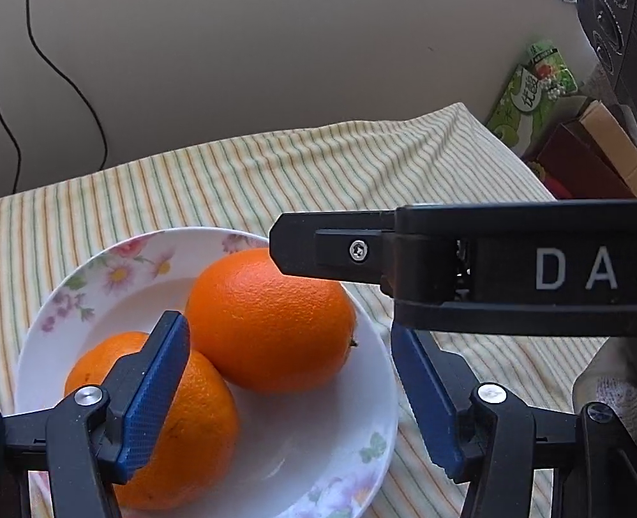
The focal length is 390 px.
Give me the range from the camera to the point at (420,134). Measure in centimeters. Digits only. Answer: 36.2
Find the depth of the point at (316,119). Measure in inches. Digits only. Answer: 21.8
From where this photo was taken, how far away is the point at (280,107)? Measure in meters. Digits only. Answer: 0.503
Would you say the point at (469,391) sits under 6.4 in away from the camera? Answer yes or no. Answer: yes
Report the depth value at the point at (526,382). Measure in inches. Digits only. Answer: 9.1
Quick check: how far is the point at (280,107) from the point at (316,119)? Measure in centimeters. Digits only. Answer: 7.1
